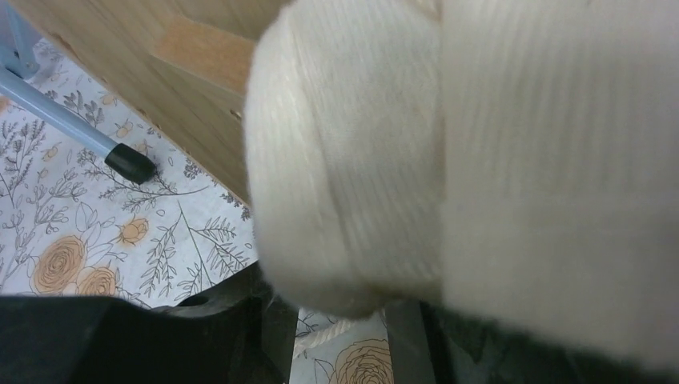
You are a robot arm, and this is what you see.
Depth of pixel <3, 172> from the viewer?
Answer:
28.0 centimeters.
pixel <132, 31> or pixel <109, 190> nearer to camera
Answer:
Pixel <132, 31>.
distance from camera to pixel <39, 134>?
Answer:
29.1 centimeters.
